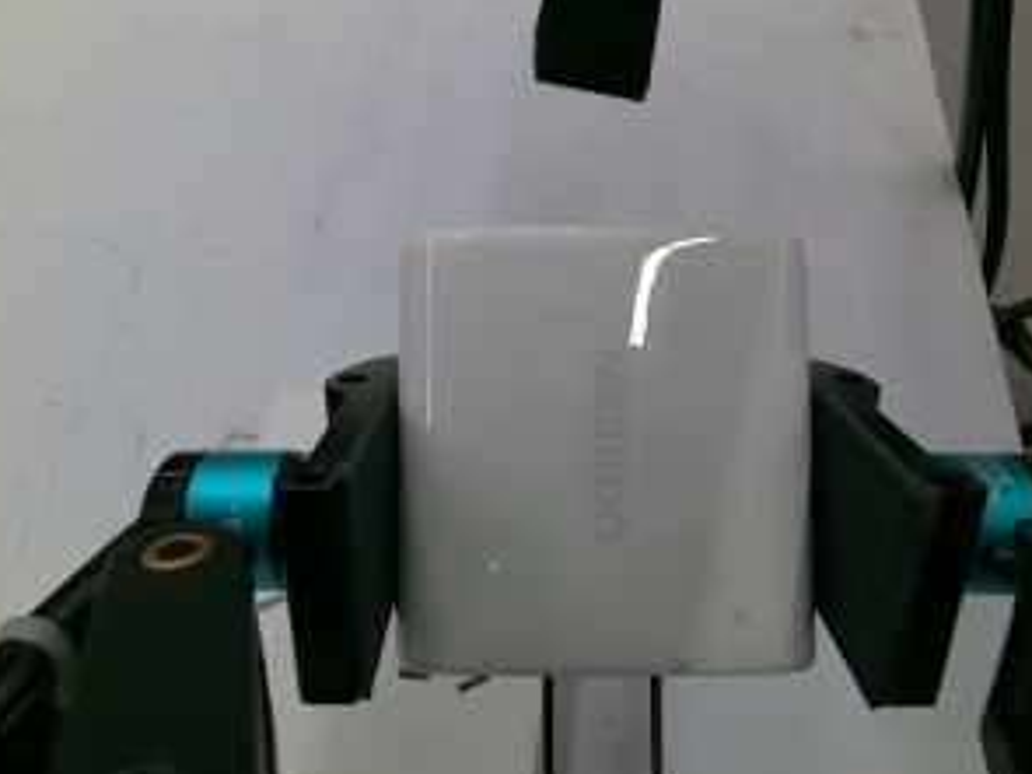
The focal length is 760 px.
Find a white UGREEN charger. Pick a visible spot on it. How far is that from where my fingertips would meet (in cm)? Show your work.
Where the fingertips would meet: at (589, 456), depth ≈ 11.4 cm
White UGREEN charger: at (603, 344), depth ≈ 7.8 cm
Ahead = object depth − fingertip depth = 7.8 − 11.4 = -3.6 cm
Right of the fingertips ≈ -0.2 cm
Down from the fingertips ≈ -1.4 cm
Total distance = √(ahead² + right² + down²) = √((-3.6)² + (-0.2)² + (-1.4)²) = 3.9 cm
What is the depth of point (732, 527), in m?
0.078
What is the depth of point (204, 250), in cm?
29.0
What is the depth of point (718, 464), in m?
0.077
